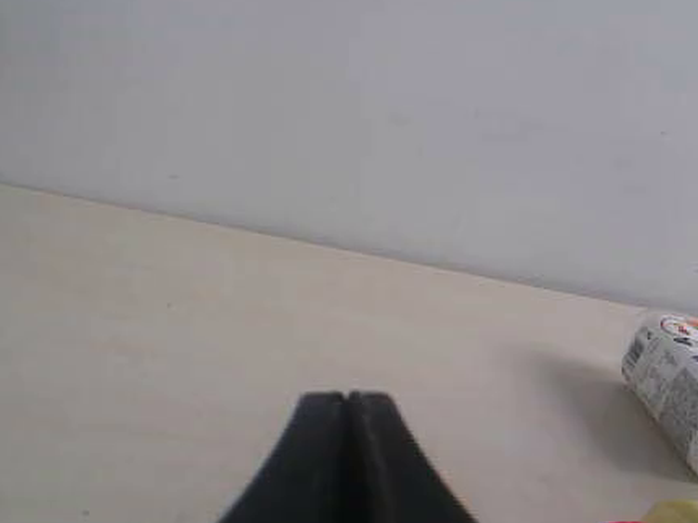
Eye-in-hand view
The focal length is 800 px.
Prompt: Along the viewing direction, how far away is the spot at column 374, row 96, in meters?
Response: Approx. 0.659 meters

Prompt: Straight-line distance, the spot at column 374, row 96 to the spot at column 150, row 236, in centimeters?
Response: Approx. 21.6 centimeters

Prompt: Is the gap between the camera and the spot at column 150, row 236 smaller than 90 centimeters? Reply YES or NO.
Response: YES

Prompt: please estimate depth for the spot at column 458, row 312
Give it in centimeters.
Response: Approx. 65.3 centimeters

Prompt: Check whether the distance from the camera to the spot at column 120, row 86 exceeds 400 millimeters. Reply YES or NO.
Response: YES

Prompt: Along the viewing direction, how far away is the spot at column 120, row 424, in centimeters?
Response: Approx. 43.3 centimeters

